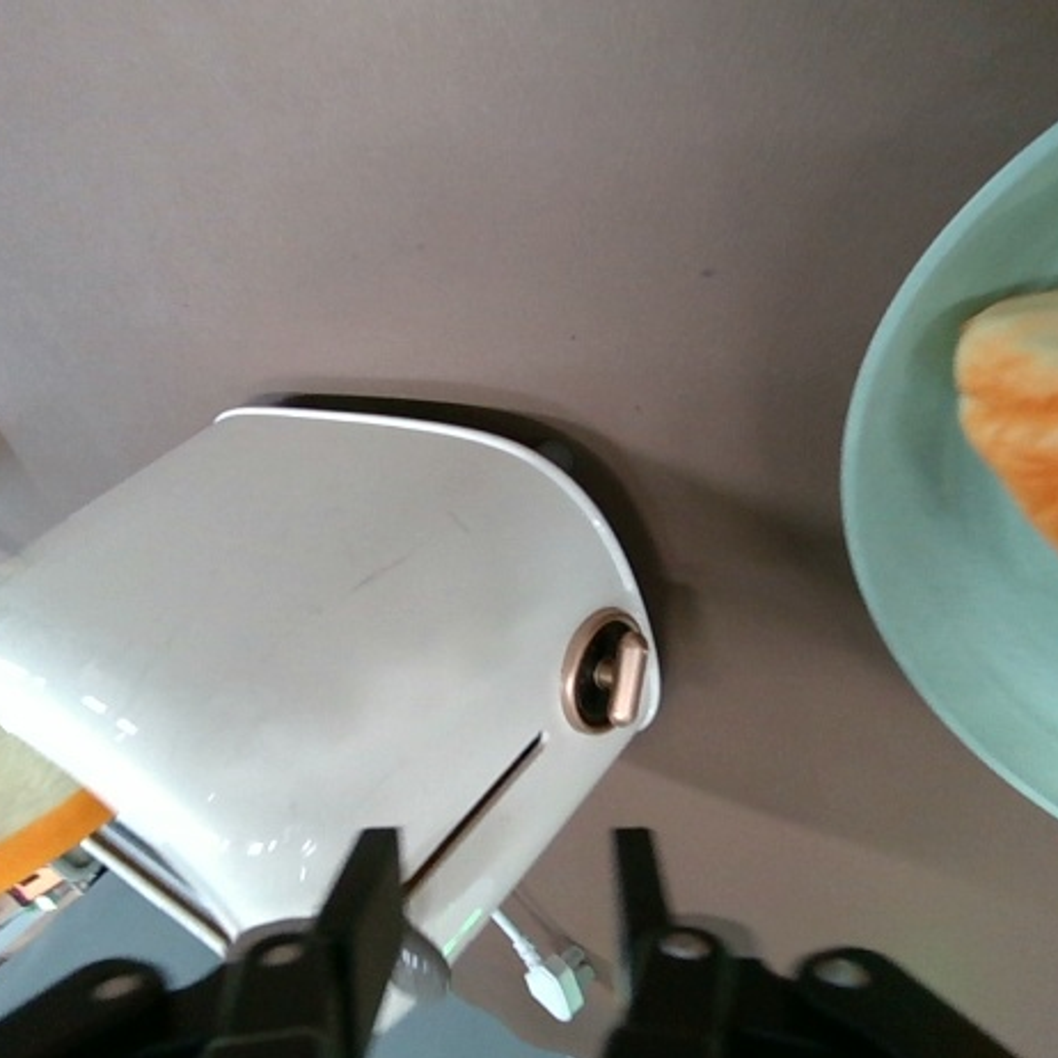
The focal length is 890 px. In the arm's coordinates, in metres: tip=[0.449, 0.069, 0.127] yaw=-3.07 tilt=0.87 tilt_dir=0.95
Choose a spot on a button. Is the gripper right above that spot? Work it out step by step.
Button: at (424, 974)
Going straight down, the gripper lands at: (835, 467)
Error right in the image ≈ -0.022 m
Error up in the image ≈ -0.065 m
Image right, in the arm's axes = (cos(yaw), sin(yaw)) = (cos(-3.07), sin(-3.07)) = (-0.997, -0.072)
Image up, in the arm's axes = (-sin(yaw), cos(yaw)) = (0.072, -0.997)
Move = error right * image right + error up * image up = -0.022 * (-0.997, -0.072) + (-0.065) * (0.072, -0.997) = (0.017, 0.066) m
Goal = tip + move = (0.449, 0.069) + (0.017, 0.066) = (0.466, 0.135) m
Distance to move = sqrt(0.017^2 + 0.066^2) = 0.068 m
Lined up (within 0.02 m)? 0.068 >= 0.02, so no
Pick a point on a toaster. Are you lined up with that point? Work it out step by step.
Toaster: at (305, 665)
Going straight down, the gripper lands at: (835, 467)
Error right in the image ≈ -0.083 m
Error up in the image ≈ -0.025 m
Image right, in the arm's axes = (cos(yaw), sin(yaw)) = (cos(-3.07), sin(-3.07)) = (-0.997, -0.072)
Image up, in the arm's axes = (-sin(yaw), cos(yaw)) = (0.072, -0.997)
Move = error right * image right + error up * image up = -0.083 * (-0.997, -0.072) + (-0.025) * (0.072, -0.997) = (0.081, 0.031) m
Goal = tip + move = (0.449, 0.069) + (0.081, 0.031) = (0.530, 0.100) m
Distance to move = sqrt(0.081^2 + 0.031^2) = 0.087 m
Lined up (within 0.02 m)? 0.087 >= 0.02, so no
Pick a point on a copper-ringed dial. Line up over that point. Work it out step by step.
Copper-ringed dial: at (610, 678)
Going straight down, the gripper lands at: (835, 467)
Error right in the image ≈ -0.038 m
Error up in the image ≈ -0.069 m
Image right, in the arm's axes = (cos(yaw), sin(yaw)) = (cos(-3.07), sin(-3.07)) = (-0.997, -0.072)
Image up, in the arm's axes = (-sin(yaw), cos(yaw)) = (0.072, -0.997)
Move = error right * image right + error up * image up = -0.038 * (-0.997, -0.072) + (-0.069) * (0.072, -0.997) = (0.033, 0.072) m
Goal = tip + move = (0.449, 0.069) + (0.033, 0.072) = (0.482, 0.141) m
Distance to move = sqrt(0.033^2 + 0.072^2) = 0.079 m
Already lined up (within 0.02 m)? 0.079 >= 0.02, so no
